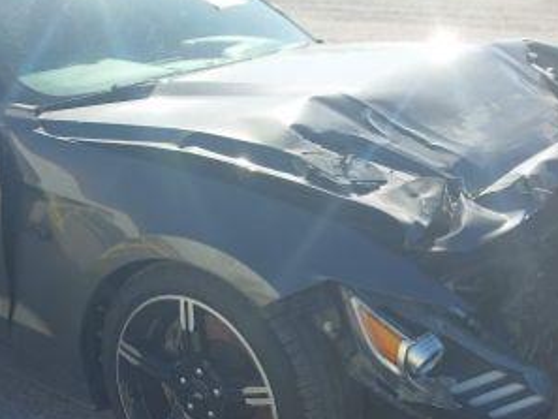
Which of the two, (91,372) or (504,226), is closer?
(504,226)

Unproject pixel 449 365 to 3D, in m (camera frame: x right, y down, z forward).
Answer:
(0.41, 0.38, 2.49)

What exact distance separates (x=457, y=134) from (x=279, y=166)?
0.77 meters

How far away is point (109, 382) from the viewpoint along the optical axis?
3.13 meters

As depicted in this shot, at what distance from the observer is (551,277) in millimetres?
3016

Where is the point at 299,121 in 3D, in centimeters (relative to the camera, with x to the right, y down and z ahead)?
(6, -27, 314)

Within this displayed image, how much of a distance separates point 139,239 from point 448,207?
0.86m

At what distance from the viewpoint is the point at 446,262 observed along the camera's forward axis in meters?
2.60

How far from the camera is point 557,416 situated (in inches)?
106

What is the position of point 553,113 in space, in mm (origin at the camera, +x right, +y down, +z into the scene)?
(948, -329, 3716)

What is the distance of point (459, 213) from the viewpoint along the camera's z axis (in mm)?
2708

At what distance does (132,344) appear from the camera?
119 inches

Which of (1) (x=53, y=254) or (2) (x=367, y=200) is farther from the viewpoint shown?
(1) (x=53, y=254)

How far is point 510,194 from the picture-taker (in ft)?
9.53

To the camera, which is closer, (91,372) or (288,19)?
(91,372)

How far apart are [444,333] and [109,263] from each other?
3.40ft

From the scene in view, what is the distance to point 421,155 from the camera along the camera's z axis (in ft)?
10.3

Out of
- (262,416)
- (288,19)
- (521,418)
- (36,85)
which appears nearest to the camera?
(521,418)

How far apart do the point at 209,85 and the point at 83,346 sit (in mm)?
1015

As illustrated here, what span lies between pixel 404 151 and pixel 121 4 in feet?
4.73

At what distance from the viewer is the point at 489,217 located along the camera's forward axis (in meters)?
2.72

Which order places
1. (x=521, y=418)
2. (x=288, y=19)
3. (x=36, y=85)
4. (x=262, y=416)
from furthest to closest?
(x=288, y=19) > (x=36, y=85) > (x=262, y=416) > (x=521, y=418)

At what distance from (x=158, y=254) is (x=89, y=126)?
0.53 meters
